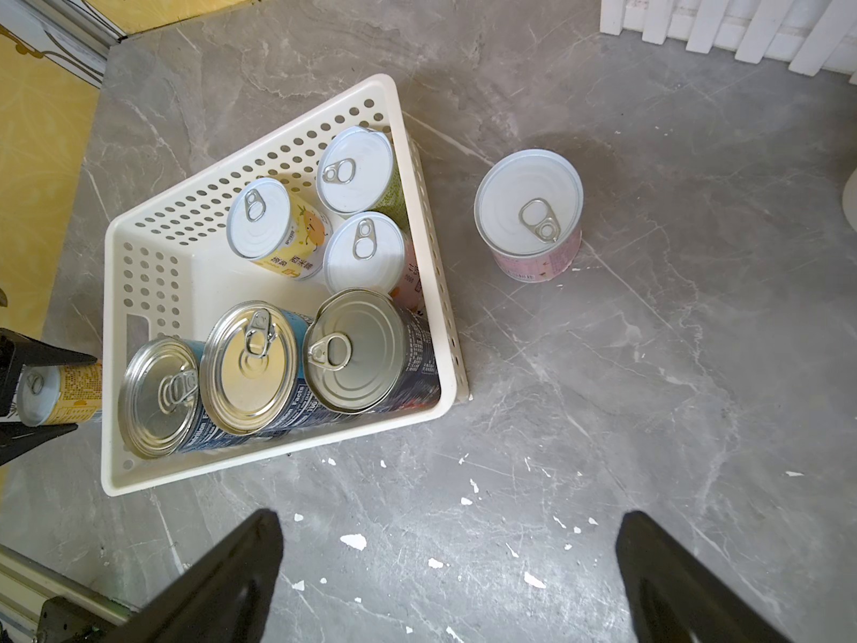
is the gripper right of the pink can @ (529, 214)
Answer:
No.
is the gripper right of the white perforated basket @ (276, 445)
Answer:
Yes.
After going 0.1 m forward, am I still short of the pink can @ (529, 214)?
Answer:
Yes.
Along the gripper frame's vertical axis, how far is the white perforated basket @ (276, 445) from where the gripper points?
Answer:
4.3 in down.
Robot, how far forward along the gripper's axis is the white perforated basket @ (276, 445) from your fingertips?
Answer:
~5.5 in.
